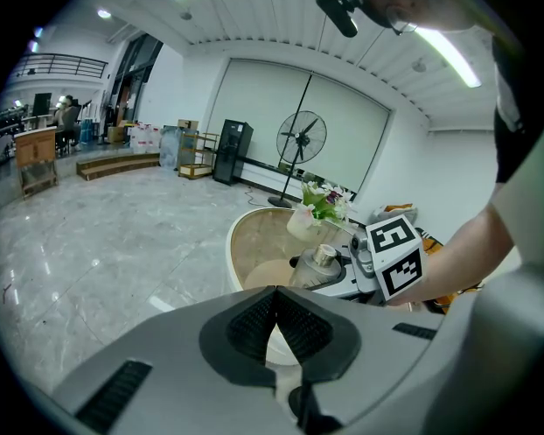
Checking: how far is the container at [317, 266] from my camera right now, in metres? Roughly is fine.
About 0.18 metres
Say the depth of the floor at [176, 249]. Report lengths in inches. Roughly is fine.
About 29 inches
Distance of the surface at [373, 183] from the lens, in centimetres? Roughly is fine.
About 224 centimetres
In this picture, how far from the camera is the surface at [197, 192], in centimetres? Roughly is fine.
About 161 centimetres
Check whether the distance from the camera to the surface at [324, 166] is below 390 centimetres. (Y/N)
Y
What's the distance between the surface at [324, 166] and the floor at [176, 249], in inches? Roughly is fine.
About 107 inches
